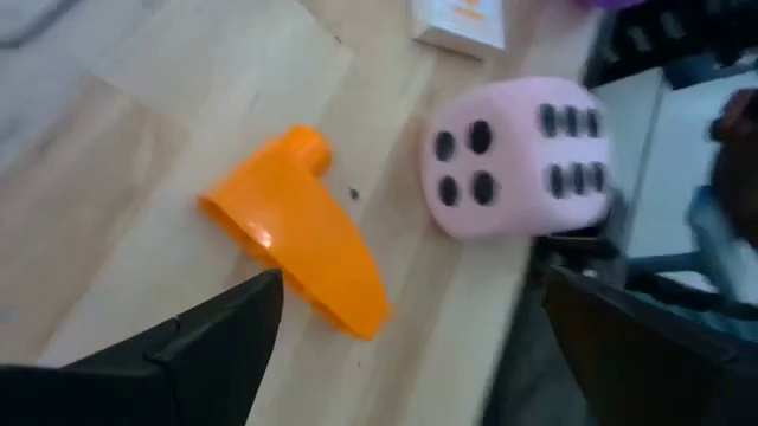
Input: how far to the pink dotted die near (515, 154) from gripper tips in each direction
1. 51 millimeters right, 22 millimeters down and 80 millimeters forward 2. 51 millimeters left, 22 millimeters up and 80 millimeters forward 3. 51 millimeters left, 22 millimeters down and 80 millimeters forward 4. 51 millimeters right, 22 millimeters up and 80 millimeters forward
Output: 4. 51 millimeters right, 22 millimeters up and 80 millimeters forward
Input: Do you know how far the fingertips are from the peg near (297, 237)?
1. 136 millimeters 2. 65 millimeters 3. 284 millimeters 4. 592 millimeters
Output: 2. 65 millimeters
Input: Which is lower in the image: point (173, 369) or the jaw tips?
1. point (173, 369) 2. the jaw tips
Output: 1. point (173, 369)
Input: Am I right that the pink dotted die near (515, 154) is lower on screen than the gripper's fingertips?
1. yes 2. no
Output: 2. no
